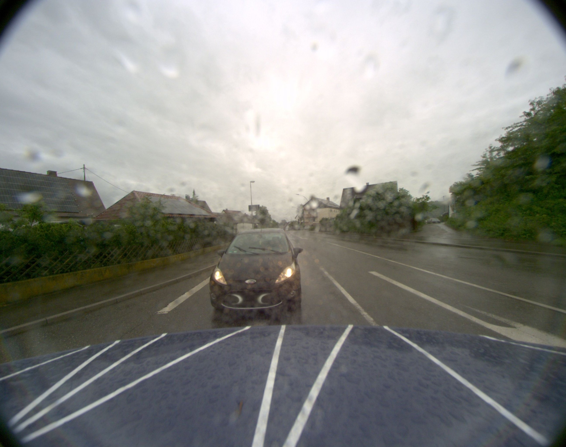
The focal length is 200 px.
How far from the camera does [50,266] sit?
505 centimetres

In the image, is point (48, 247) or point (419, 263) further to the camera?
point (419, 263)

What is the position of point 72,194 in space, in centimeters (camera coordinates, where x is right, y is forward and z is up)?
(-2434, 2287, 363)

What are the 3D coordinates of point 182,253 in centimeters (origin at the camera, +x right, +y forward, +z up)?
(-455, 891, -125)

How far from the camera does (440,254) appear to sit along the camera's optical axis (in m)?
9.50

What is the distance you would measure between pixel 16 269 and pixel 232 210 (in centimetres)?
7256

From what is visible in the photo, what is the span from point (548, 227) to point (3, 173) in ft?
137

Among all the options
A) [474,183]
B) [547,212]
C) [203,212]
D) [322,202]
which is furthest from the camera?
[322,202]

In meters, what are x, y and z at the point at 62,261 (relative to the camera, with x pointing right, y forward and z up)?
(-5.81, 5.21, -0.93)

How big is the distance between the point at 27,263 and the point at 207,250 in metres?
6.62

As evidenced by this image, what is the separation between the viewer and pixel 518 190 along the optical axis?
14314 millimetres

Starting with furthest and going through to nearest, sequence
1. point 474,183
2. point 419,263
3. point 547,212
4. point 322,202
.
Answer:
point 322,202, point 474,183, point 547,212, point 419,263

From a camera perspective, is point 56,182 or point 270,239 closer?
point 270,239

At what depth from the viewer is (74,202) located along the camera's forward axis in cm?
2233

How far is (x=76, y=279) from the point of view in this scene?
541 cm

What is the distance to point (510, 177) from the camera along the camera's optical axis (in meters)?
14.6

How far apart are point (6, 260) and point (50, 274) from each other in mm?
801

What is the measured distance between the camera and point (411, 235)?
18438 mm

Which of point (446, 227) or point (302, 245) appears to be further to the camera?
point (446, 227)

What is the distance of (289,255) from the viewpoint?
4.33m

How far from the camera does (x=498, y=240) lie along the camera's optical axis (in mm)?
12045

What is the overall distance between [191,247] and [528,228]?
57.2ft

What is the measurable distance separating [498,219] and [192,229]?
19469 mm
